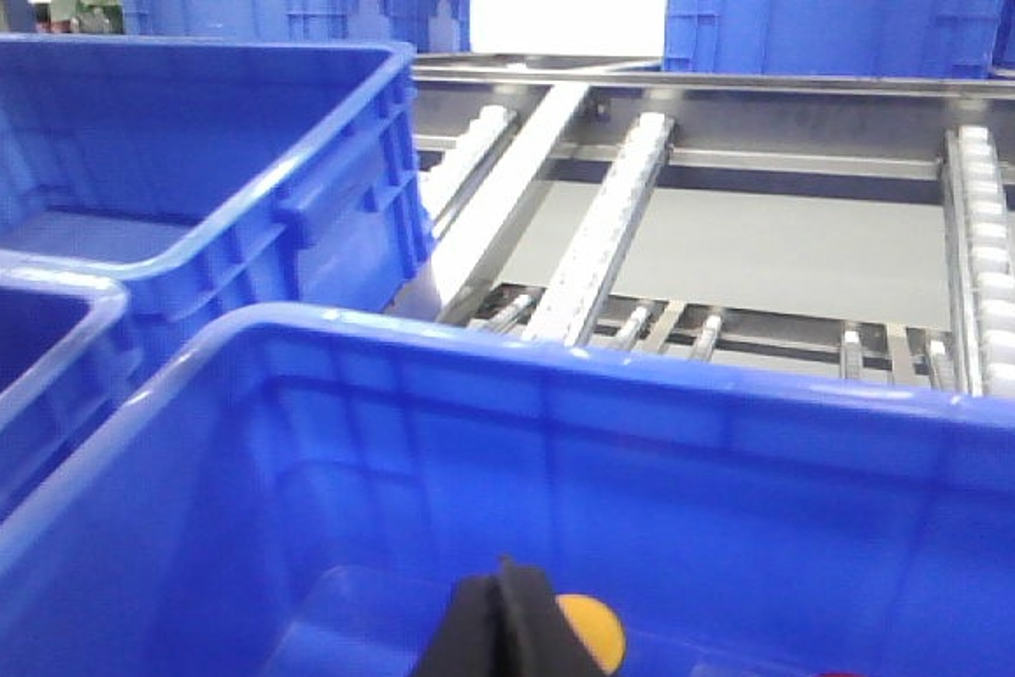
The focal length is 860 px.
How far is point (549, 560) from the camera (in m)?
0.383
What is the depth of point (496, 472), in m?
0.358
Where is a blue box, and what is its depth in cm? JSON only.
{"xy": [942, 39], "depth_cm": 95.6}
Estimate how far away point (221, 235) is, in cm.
42.1
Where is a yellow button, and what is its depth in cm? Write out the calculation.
Pixel: (596, 623)
Opposite edges: (574, 595), (622, 660)
Span in pixels = √((622 − 574)² + (660 − 595)²) = 81 px
Physical span ≈ 2.9 cm
Depth = focal length × physical span ÷ span in pixels = 860 × 2.9 ÷ 81 = 30.8 cm
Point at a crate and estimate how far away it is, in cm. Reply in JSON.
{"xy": [211, 600], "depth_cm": 35.9}
